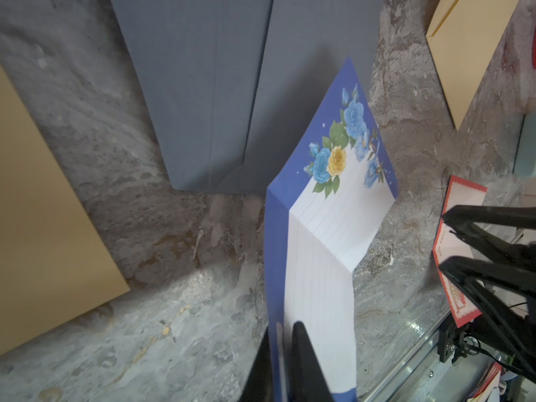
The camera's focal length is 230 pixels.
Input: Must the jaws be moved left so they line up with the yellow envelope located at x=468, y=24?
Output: No
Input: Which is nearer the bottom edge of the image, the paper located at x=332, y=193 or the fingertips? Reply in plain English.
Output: The fingertips are closer to the bottom edge than the paper located at x=332, y=193.
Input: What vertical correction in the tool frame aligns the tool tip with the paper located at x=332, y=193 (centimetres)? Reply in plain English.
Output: The gripper should go 2.9 cm up.
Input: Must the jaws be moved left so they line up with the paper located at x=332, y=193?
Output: No
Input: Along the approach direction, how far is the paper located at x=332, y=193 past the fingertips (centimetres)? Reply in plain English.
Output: Approximately 7.0 cm.
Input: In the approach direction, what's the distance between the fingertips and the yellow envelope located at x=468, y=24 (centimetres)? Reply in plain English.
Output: 20.9 cm forward.
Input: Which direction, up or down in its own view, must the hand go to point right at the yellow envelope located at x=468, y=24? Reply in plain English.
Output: Shift up.
